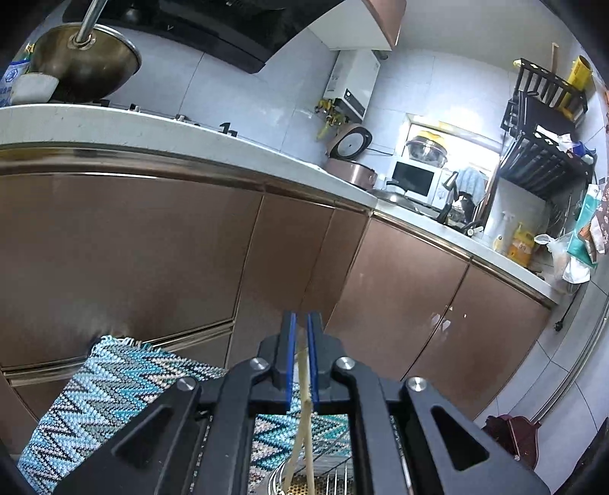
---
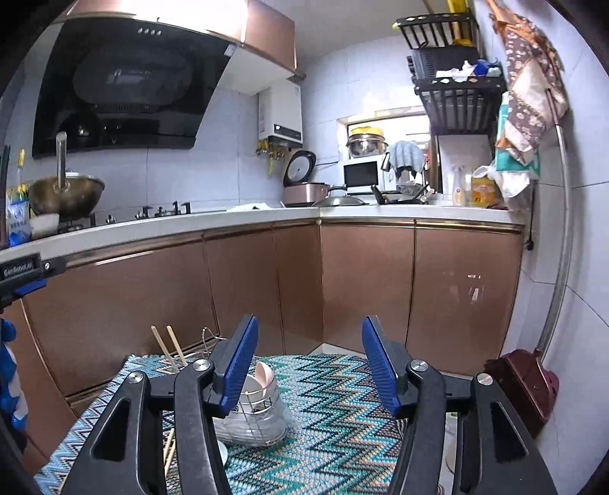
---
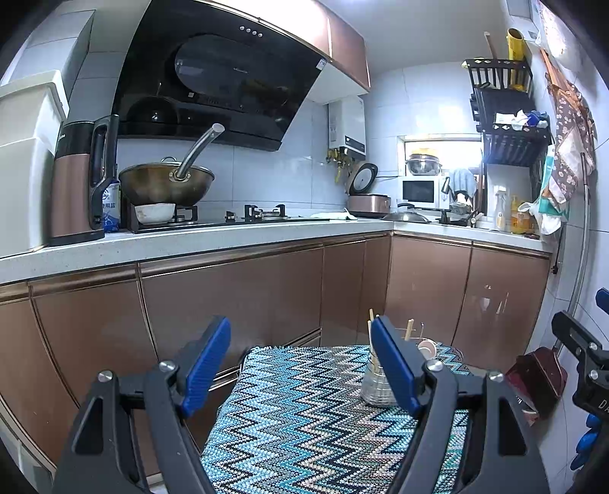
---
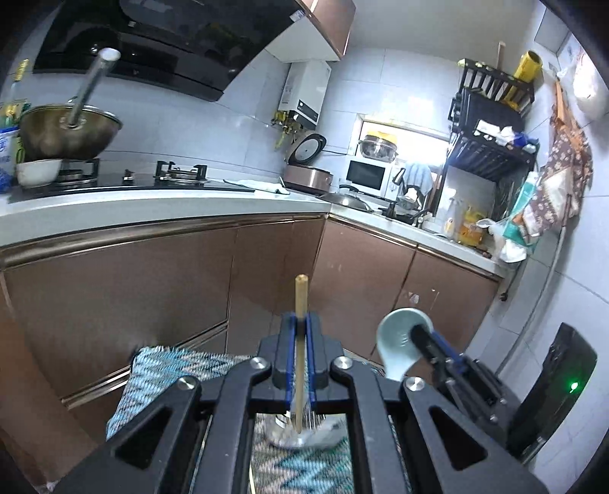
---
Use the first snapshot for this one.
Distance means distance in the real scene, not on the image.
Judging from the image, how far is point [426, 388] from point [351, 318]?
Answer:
Estimated: 980 millimeters.
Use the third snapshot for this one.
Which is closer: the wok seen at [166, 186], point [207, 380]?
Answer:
Point [207, 380] is nearer the lens.
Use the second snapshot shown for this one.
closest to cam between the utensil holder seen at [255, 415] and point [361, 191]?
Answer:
The utensil holder seen at [255, 415] is nearer.
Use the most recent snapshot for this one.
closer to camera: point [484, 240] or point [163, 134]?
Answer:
Point [163, 134] is nearer the lens.
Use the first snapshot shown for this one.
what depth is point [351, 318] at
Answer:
Its depth is about 997 millimeters.
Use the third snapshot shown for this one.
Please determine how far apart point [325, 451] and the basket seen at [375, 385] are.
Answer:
Approximately 161 millimeters.
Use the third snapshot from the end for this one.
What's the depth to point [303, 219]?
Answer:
It's roughly 994 millimeters from the lens.
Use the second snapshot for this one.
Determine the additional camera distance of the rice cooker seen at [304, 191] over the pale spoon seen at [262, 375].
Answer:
1184 millimeters more distance.
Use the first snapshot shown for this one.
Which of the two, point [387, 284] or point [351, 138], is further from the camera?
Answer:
Point [351, 138].
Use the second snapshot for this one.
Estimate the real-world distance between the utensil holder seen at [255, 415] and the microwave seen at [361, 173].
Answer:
roughly 1486 millimeters
